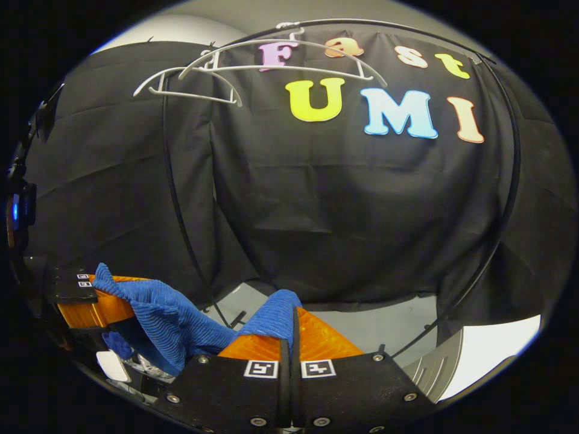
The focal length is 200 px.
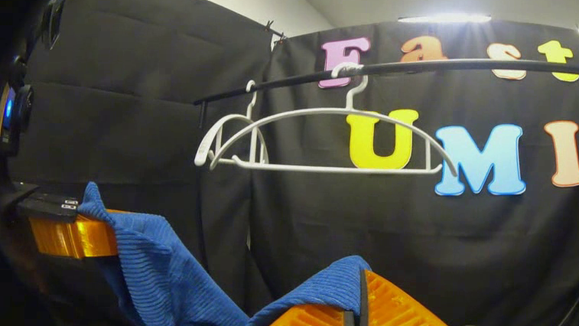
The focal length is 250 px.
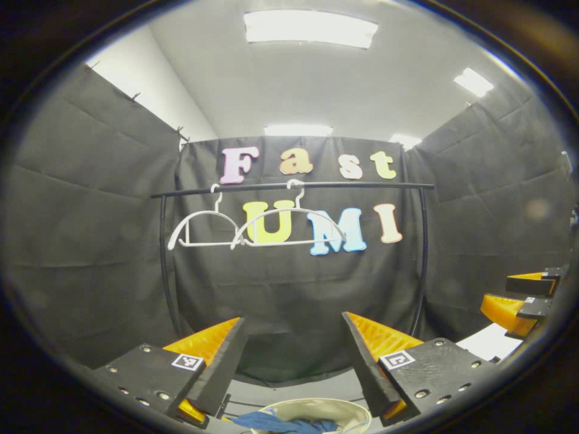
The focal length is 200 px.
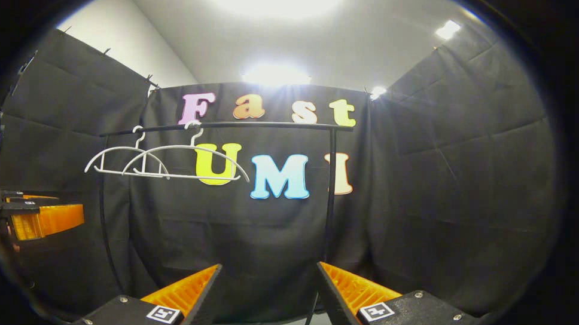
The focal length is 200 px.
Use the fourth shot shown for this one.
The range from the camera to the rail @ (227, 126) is 527 mm.
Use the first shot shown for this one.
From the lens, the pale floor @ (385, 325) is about 781 mm away.
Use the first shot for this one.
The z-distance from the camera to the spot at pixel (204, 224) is 1052 mm.
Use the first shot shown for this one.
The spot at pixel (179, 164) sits 861 mm from the camera.
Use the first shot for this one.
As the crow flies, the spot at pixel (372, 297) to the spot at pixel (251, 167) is 1071 mm.
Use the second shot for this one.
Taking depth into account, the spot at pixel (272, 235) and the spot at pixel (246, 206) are 202 mm apart.
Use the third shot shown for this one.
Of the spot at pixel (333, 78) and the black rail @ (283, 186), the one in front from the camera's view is the black rail @ (283, 186).
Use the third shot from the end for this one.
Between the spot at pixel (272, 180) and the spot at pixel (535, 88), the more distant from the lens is the spot at pixel (272, 180).
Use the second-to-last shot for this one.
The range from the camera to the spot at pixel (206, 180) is 1299 mm.
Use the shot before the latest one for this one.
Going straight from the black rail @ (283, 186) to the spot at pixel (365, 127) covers 2837 mm.
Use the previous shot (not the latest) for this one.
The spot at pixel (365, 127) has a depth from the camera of 2621 mm.
